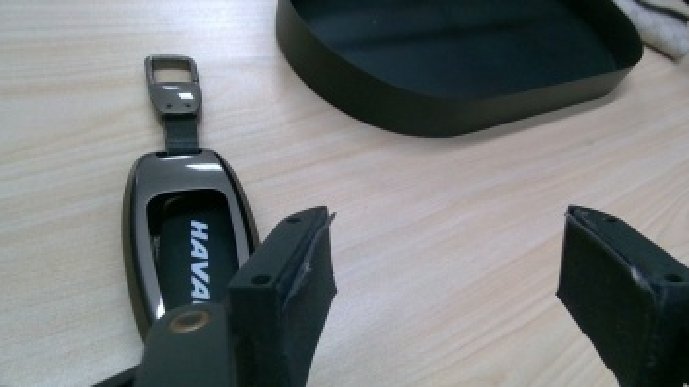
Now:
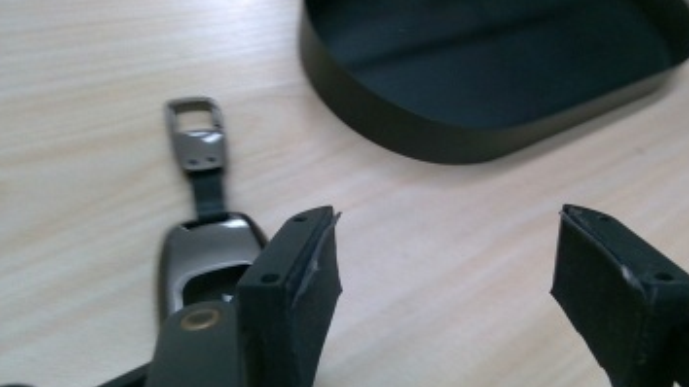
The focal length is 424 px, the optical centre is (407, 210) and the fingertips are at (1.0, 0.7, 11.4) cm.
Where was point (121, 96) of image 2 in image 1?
[103, 49]
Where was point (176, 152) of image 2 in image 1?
[152, 100]
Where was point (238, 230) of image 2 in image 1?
[209, 163]
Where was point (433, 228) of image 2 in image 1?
[393, 187]
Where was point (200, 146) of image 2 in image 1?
[176, 98]
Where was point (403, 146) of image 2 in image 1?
[371, 116]
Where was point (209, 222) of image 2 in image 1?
[180, 154]
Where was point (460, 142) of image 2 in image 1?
[426, 115]
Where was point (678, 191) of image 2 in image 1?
[623, 178]
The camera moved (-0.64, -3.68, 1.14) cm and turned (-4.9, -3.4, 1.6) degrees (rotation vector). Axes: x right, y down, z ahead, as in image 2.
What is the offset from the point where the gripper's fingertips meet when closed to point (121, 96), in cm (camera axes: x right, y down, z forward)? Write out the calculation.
Match in image 1: (103, 49)
Lens distortion: small
Corrected for the turn = (103, 49) rotated by (4.9, 3.4, -1.6) degrees = (125, 22)
Disparity in y = 22 - 96 = -74 px
Pixels from centre = 22 - 210 = -188 px
Depth = (focal length * move down - pixels from centre * move ahead) / disparity = (424 * (-3.68) - (-188) * 1.14) / (-74) = (-1560.32 - (-214.32)) / (-74) = -1346 / (-74) = 18.2 cm
Right of the camera: about -12.4 cm
Down from the camera: about -5.0 cm
Offset = (right, down, depth) - fingertips = (-12.4, -5.0, 18.2) - (1.0, 0.7, 11.4) = (-13.4, -5.7, 6.8) cm
Between the fingers? no
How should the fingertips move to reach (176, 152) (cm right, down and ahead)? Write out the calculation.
Match in image 1: (152, 100)
Lens distortion: small
Corrected for the turn = (152, 100) rotated by (4.9, 3.4, -1.6) degrees = (176, 72)
Disparity in y = 72 - 152 = -80 px
Pixels from centre = 72 - 210 = -138 px
Depth = (focal length * move down - pixels from centre * move ahead) / disparity = (424 * (-3.68) - (-138) * 1.14) / (-80) = (-1560.32 - (-157.32)) / (-80) = -1403 / (-80) = 17.5 cm
Right of the camera = (x - centre x) * depth / focal length = (176 - 407) * 17.5 / 424 = -9.5 cm
Down from the camera = (y - centre y) * depth / focal length = (152 - 210) * 17.5 / 424 = -2.4 cm
Offset = (right, down, depth) - fingertips = (-9.5, -2.4, 17.5) - (1.0, 0.7, 11.4) = (-10.5, -3.1, 6.1) cm
Between the fingers? no
